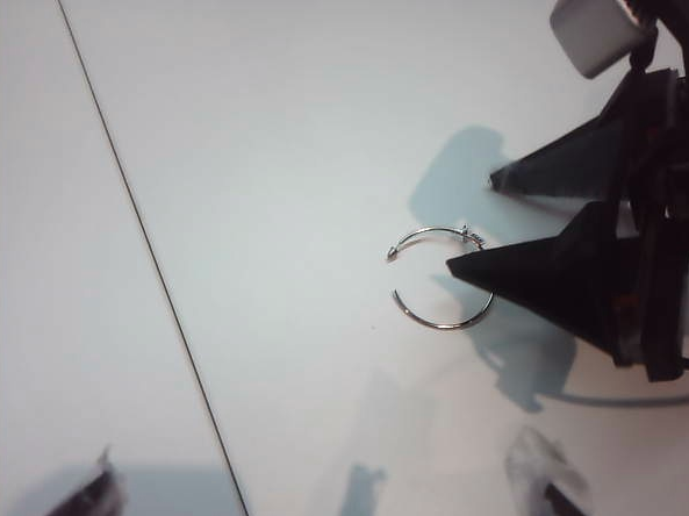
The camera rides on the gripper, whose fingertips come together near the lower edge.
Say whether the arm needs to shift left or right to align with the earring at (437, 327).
right
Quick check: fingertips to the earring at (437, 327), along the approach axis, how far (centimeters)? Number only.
14.8
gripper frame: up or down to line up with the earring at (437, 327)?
down
